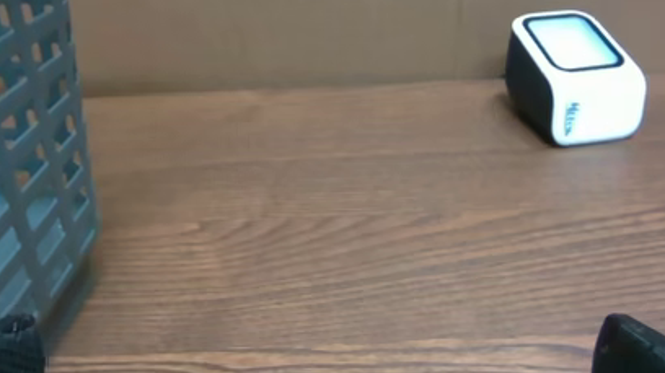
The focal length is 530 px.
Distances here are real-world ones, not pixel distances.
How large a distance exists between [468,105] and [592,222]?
0.210 m

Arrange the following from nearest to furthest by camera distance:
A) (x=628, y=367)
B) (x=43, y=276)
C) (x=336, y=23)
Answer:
(x=628, y=367) → (x=43, y=276) → (x=336, y=23)

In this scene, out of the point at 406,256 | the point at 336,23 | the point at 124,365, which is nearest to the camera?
the point at 124,365

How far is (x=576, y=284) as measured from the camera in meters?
0.343

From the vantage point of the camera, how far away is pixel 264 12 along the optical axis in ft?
1.923

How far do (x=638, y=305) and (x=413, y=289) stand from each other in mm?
133

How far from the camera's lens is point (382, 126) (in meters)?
0.528

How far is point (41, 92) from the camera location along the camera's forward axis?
0.246 metres

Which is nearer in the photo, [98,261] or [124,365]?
[124,365]

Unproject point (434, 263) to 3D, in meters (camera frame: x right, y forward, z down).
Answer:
(0.068, 0.362, 0.051)

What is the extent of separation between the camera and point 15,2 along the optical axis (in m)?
0.220

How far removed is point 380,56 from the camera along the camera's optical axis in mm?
617

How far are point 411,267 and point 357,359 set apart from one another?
82mm

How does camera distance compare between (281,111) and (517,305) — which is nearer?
(517,305)

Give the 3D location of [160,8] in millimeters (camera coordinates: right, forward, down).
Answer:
(-196, 582, -202)

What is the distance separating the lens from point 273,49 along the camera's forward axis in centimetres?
61.0

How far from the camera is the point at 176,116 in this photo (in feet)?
1.846

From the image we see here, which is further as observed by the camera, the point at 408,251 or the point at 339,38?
the point at 339,38

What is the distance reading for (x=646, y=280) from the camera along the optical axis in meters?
0.345

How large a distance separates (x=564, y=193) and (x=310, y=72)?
1.056 feet

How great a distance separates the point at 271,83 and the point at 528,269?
15.24 inches

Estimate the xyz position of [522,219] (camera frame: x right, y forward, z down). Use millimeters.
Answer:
(140, 399, 24)

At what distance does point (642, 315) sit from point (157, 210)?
1.120ft
